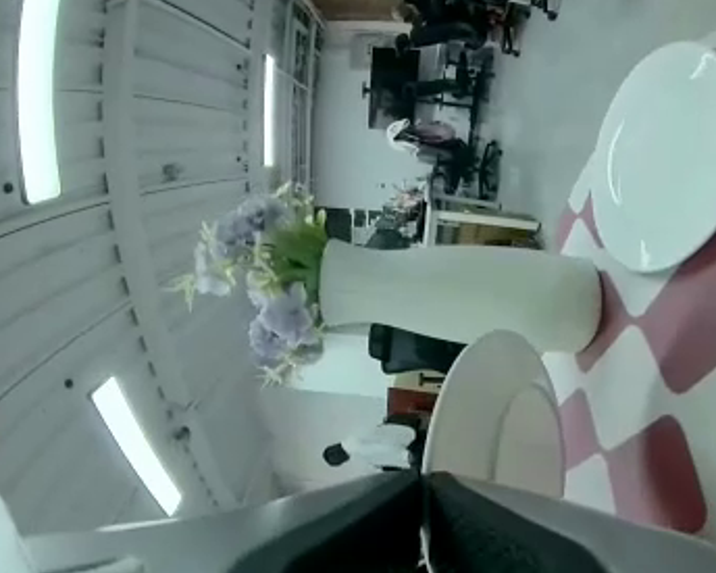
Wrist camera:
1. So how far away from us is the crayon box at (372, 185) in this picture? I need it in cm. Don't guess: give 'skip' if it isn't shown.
skip
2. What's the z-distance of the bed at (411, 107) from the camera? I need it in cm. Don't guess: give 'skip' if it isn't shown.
skip
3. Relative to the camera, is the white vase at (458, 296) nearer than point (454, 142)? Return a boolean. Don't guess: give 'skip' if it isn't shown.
True
